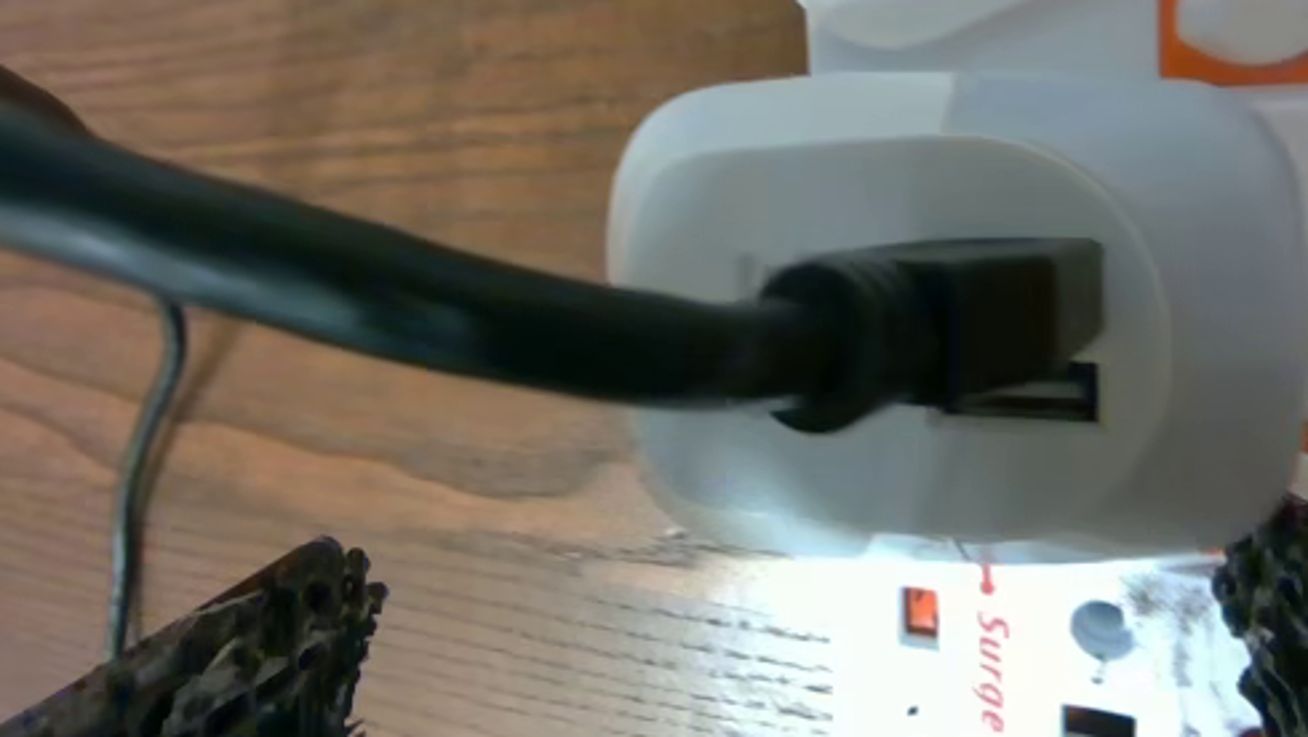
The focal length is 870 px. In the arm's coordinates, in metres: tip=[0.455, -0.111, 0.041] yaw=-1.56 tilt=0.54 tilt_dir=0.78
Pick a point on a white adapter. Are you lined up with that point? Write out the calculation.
White adapter: pixel (788, 169)
Where the gripper would land: (880, 469)
Gap right in the image ~ 0.007 m, after correcting for the viewing angle (in raw pixels, the point is left of the landing spot)
Gap up in the image ~ 0.045 m
Image right, in the arm's axes = (cos(yaw), sin(yaw)) = (cos(-1.56), sin(-1.56)) = (0.011, -1.000)
Image up, in the arm's axes = (-sin(yaw), cos(yaw)) = (1.000, 0.011)
Move = gap right * image right + gap up * image up = 0.007 * (0.011, -1.000) + 0.045 * (1.000, 0.011) = (0.045, -0.007) m
Goal = tip + move = (0.455, -0.111) + (0.045, -0.007) = (0.500, -0.118) m
Distance to move = sqrt(0.045**2 + (-0.007)**2) = 0.046 m
Lined up (within 0.02 m)? 0.046 >= 0.02, so no
